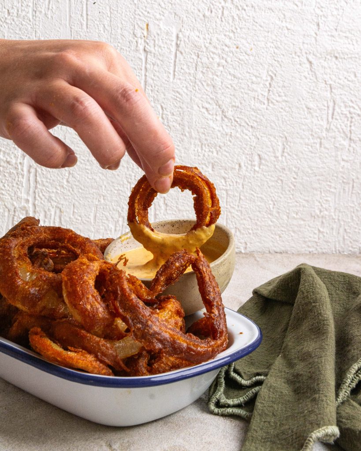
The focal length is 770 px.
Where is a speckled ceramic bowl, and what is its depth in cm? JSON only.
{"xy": [189, 278], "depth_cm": 63.8}
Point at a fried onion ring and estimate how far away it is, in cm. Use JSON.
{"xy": [169, 333], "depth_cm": 55.1}
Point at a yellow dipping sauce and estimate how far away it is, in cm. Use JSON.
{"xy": [152, 264], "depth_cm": 70.6}
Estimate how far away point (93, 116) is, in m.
0.520
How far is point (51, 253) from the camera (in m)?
0.655
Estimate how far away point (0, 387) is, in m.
0.609
